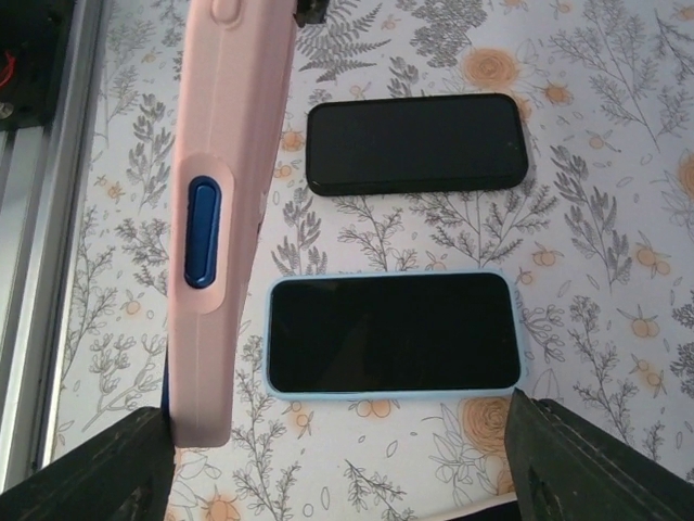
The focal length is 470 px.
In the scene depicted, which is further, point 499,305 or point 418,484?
point 499,305

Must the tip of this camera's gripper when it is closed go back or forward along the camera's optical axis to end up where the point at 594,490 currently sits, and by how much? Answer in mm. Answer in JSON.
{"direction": "back", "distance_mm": 26}

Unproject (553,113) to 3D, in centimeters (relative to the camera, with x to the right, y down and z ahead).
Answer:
(15.1, -10.7, 34.1)

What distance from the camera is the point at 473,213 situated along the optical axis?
31.5cm

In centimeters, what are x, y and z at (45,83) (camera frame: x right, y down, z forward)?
(-24.6, -14.4, 37.4)

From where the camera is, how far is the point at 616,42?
362 millimetres

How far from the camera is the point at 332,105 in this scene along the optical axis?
345mm

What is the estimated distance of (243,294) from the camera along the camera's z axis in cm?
8.6

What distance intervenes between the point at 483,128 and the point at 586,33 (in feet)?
0.440

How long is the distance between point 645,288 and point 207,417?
290 millimetres

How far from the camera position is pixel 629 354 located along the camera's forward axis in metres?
0.272

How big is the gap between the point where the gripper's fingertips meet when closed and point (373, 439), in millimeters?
184

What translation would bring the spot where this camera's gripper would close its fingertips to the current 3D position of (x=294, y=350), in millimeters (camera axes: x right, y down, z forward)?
(-32, 19, 182)

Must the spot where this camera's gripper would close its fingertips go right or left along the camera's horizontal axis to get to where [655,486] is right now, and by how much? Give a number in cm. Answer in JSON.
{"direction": "right", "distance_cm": 4.0}

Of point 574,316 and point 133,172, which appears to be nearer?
point 574,316

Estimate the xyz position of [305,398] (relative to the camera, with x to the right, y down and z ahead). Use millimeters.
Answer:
(-24, 80, 269)

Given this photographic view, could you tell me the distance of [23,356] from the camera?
298 mm

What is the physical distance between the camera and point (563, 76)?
1.159 feet

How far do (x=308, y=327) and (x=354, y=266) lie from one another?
5.2cm

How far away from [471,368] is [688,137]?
0.757ft

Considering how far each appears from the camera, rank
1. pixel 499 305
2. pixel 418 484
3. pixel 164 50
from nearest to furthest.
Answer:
pixel 418 484 < pixel 499 305 < pixel 164 50

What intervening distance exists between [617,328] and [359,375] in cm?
15.7

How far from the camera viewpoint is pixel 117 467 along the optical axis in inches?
2.89

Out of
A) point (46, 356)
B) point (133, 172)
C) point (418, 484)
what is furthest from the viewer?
point (133, 172)

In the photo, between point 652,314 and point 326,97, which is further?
point 326,97

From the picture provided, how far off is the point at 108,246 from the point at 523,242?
0.285 metres

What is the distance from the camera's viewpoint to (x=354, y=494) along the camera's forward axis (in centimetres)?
25.5
